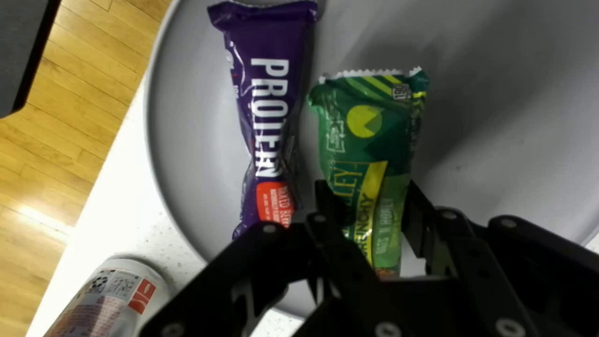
Q1. Quick one: depth of the spot at (77, 253)? Spell it out.
A1. Ten inches.

Q2. Is the spot at (548, 194) more in the foreground than the spot at (281, 147)? (yes/no)
A2. No.

Q3. Next, the distance between the spot at (281, 147) and the spot at (548, 194). Spell it out.
A3. Six inches.

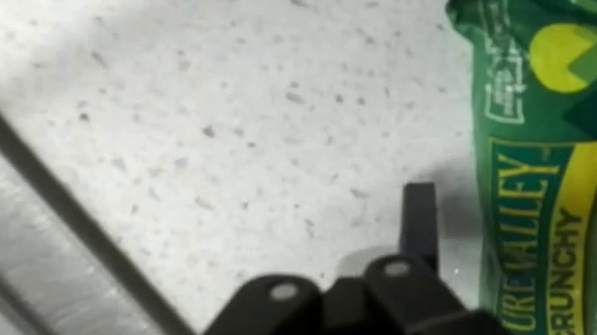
Q4. Quick one: depth of the Nature Valley bar at (573, 123)? Spell it out.
A4. Five inches.

Q5. Is the spot at (392, 319) more in the foreground than the spot at (467, 56)? (yes/no)
A5. Yes.

Q6. Next, the distance between the spot at (556, 321) and the Nature Valley bar at (573, 123). Spell it out.
A6. Two inches.

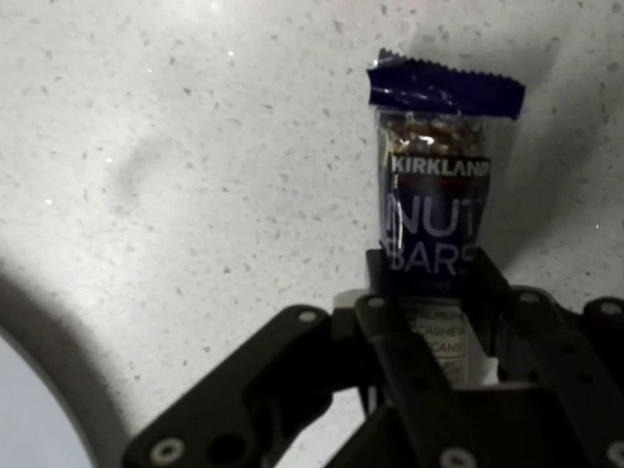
Q7. Quick one: depth of the dark-wrapped nut bar at (439, 208)? Spell it out.
A7. Five inches.

Q8. Is the spot at (344, 81) more in the foreground than the spot at (272, 405)? (yes/no)
A8. No.

Q9. Next, the distance between the dark-wrapped nut bar at (439, 208) and the spot at (564, 42). Spell it out.
A9. Three inches.

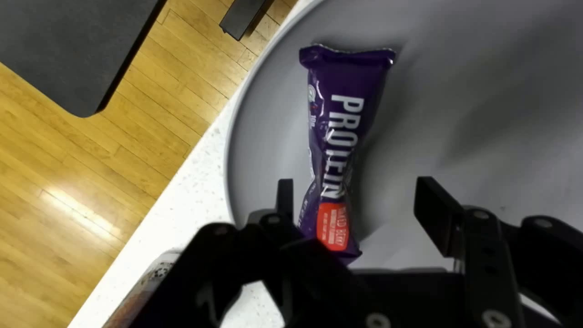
Q10. Quick one: depth of the purple protein bar at (341, 137)? Spell it out.
A10. Seven inches.

Q11. Is the spot at (433, 78) more in the foreground than the spot at (52, 203)? (yes/no)
A11. Yes.

Q12. Next, the distance between the purple protein bar at (341, 137) and the spot at (136, 291). Spell it out.
A12. Seven inches.

